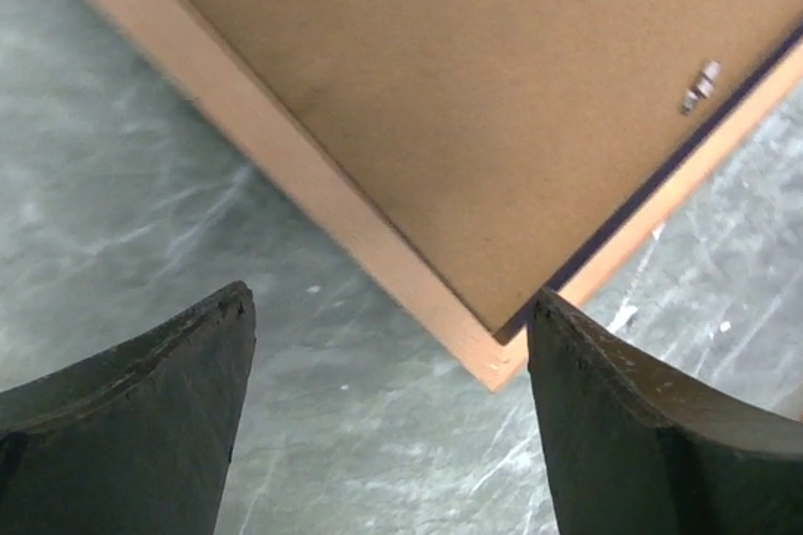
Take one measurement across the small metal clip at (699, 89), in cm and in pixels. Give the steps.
True size ≈ 2.4 cm
Edge pixels: (683, 114), (719, 63)
Size in pixels = √((719 - 683)² + (114 - 63)²) = 62 px
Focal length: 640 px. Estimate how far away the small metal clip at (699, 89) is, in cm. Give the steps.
Depth = focal length × true size / size in pixels = 640 × 2.4 / 62 = 24.8 cm
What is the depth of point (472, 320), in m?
0.223
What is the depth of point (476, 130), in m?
0.205
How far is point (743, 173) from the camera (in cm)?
29.4
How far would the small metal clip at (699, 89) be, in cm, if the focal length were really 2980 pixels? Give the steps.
Depth = focal length × true size / size in pixels = 2980 × 2.4 / 62 = 115.4 cm
